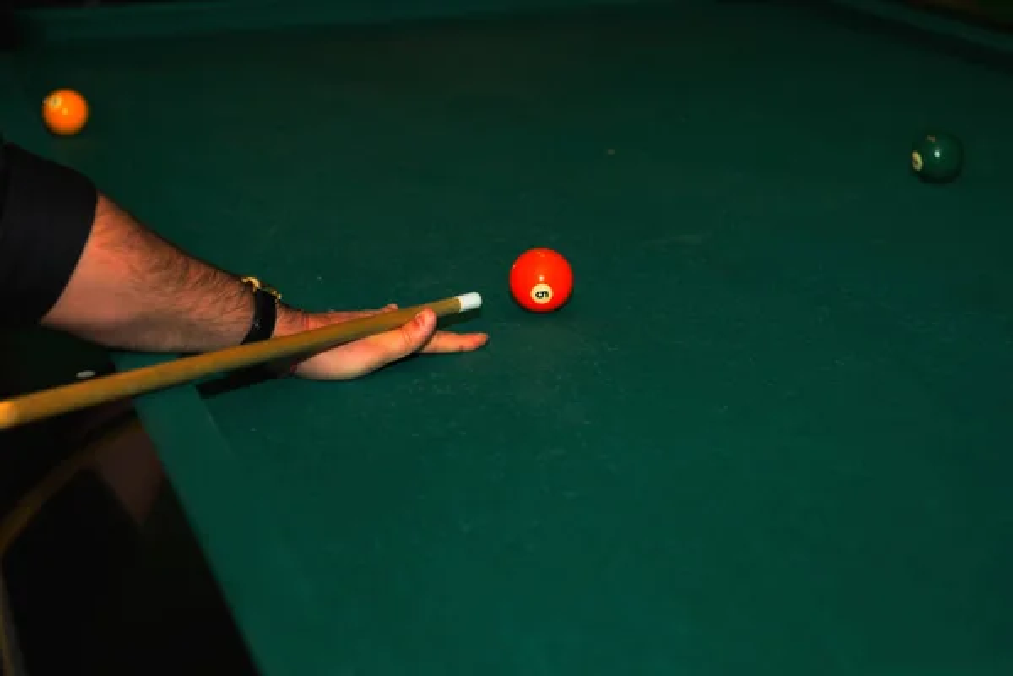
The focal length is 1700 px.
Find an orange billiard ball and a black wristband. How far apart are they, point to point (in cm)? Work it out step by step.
Orange billiard ball: pixel (541, 281), depth ≈ 152.0 cm
Black wristband: pixel (262, 311), depth ≈ 143.7 cm
Gap in the image plane ≈ 23.9 cm
Depth gap = 152.0 - 143.7 = 8.3 cm
Distance = √(gap in the image plane² + depth gap²) = √(23.9² + 8.3²) = 25.3 cm
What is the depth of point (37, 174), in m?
1.311
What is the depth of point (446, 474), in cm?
129.2
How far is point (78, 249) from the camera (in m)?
1.317
